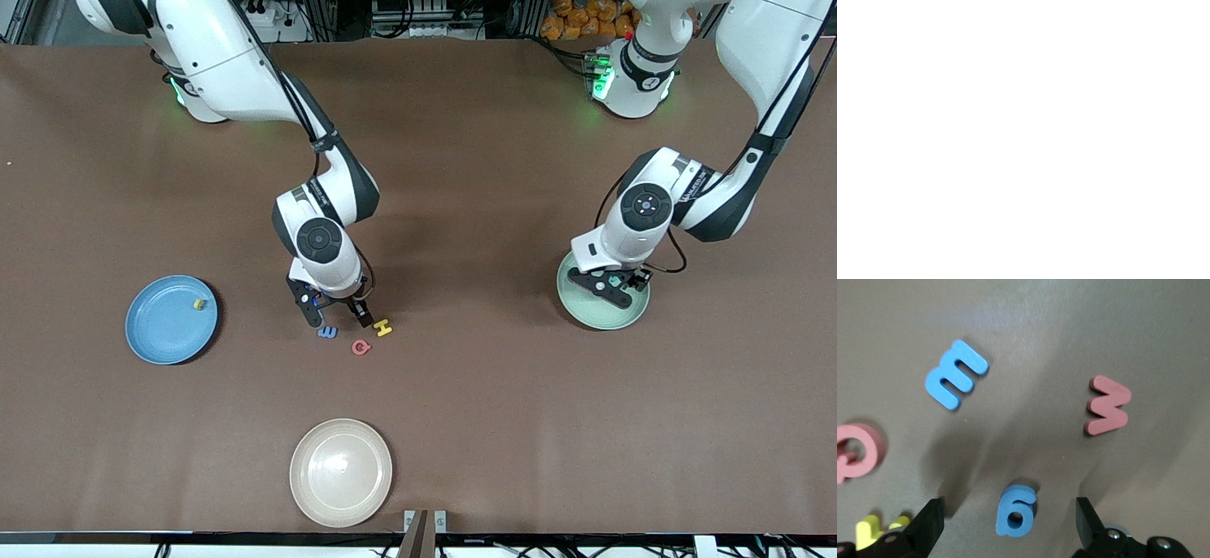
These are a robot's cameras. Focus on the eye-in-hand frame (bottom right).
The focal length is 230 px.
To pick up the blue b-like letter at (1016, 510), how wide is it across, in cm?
2.3 centimeters
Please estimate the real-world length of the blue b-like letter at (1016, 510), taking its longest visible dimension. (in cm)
3.5 centimeters
